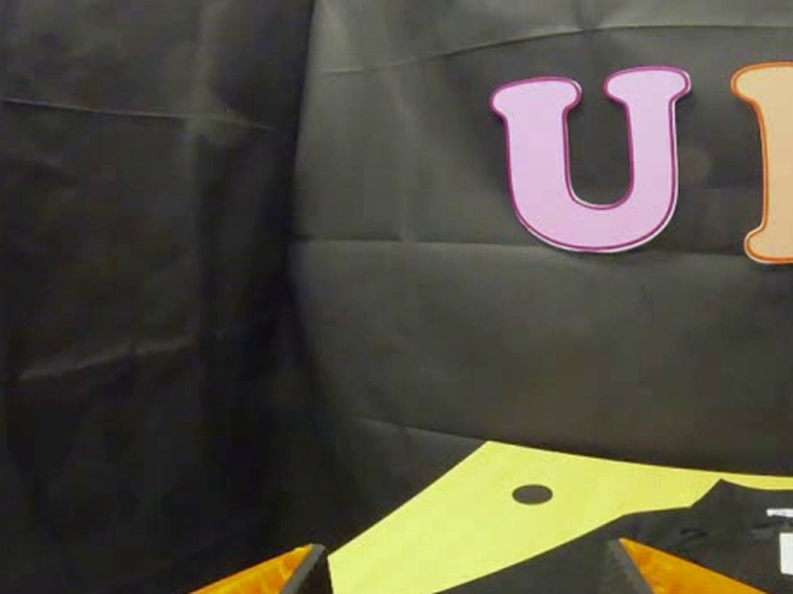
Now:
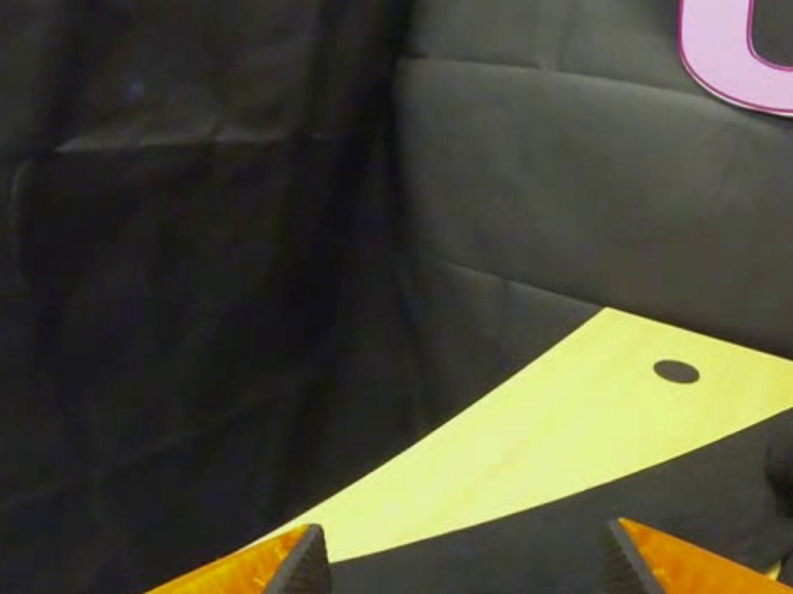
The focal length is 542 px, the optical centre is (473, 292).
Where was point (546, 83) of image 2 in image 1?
[405, 252]
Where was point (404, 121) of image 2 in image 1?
[299, 295]
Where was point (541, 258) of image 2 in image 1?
[428, 406]
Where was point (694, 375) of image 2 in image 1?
[547, 495]
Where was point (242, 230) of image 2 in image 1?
[172, 417]
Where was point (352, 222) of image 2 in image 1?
[267, 392]
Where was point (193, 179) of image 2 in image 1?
[124, 384]
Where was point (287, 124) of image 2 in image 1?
[192, 325]
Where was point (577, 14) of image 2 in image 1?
[421, 185]
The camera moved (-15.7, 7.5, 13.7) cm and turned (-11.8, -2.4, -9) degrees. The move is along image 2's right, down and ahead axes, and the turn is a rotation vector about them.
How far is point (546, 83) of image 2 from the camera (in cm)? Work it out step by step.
In image 1: (405, 252)
Lens distortion: too large to triangulate
Depth by eye ~ 74.2 cm
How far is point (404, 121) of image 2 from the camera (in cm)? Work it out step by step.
In image 1: (299, 295)
Lens distortion: too large to triangulate
Depth by eye ~ 85.4 cm
